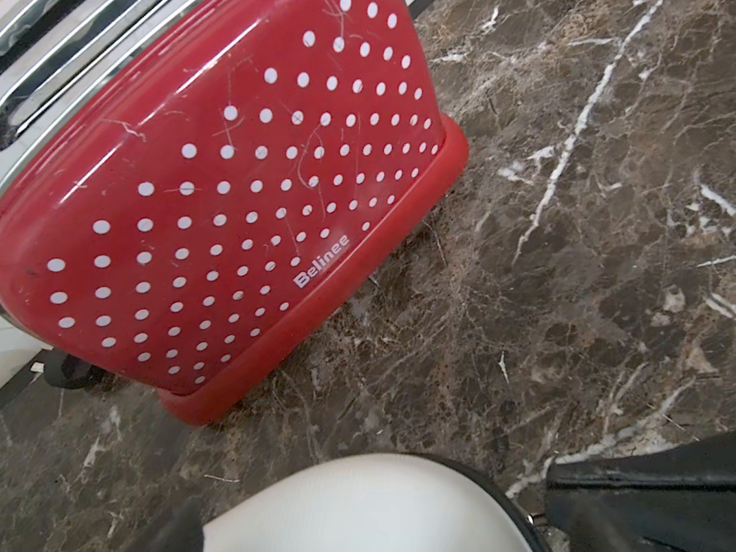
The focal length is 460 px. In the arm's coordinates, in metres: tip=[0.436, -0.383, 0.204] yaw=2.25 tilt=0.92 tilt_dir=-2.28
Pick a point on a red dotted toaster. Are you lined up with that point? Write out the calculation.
Red dotted toaster: pixel (218, 196)
Where the gripper would land if lowered straight down: (467, 502)
Error right in the picture ≈ -0.097 m
Error up in the picture ≈ 0.126 m
Picture right, in the arm's axes = (cos(yaw), sin(yaw)) = (cos(2.25), sin(2.25)) = (-0.628, 0.778)
Picture up, in the arm's axes = (-sin(yaw), cos(yaw)) = (-0.778, -0.628)
Move = error right × picture right + error up × picture up = -0.097 × (-0.628, 0.778) + 0.126 × (-0.778, -0.628) = (-0.037, -0.155) m
Target = tip + move = (0.436, -0.383) + (-0.037, -0.155) = (0.399, -0.538) m
Distance to move = √((-0.037)² + (-0.155)²) = 0.159 m
Lined up (within 0.02 m)? 0.159 ≥ 0.02, so no
